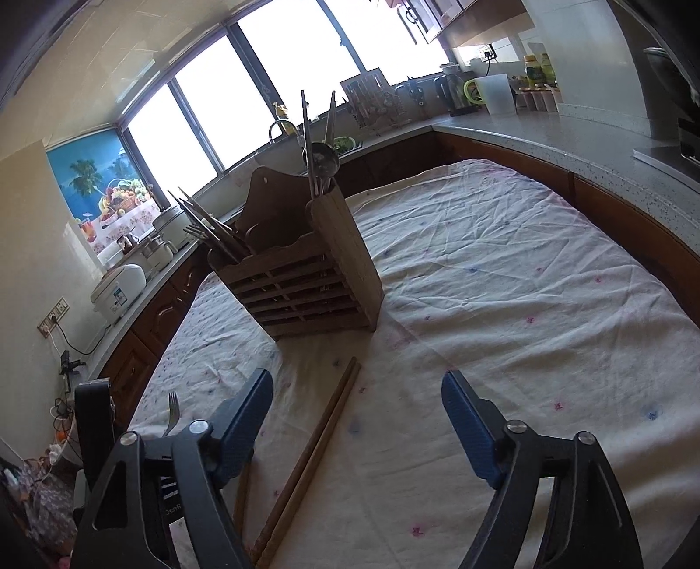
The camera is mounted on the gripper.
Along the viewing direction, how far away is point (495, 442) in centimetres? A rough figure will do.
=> Maybe 7 centimeters.
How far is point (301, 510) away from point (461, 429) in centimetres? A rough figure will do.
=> Looks like 15 centimeters.
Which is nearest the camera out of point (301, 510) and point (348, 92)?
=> Point (301, 510) is nearer the lens.
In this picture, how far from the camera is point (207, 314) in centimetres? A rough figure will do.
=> I'd estimate 52 centimeters.
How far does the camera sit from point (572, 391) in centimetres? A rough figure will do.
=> Its depth is about 13 centimeters.
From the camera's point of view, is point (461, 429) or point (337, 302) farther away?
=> Point (337, 302) is the more distant one.
